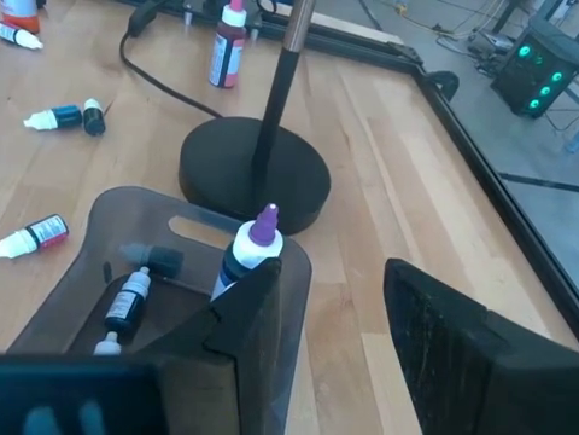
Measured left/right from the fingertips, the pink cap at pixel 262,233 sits three centimetres to the left.
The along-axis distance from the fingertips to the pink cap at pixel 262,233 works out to ten centimetres.
